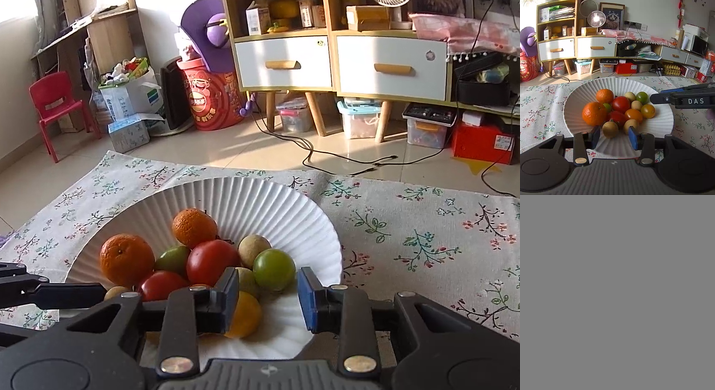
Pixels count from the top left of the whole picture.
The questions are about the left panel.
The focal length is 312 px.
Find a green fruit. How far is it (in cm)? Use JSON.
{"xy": [274, 269], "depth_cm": 18.9}
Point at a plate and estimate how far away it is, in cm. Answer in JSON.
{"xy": [237, 198], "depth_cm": 27.1}
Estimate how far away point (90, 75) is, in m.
1.440
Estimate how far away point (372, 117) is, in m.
1.041
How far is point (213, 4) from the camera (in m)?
1.098
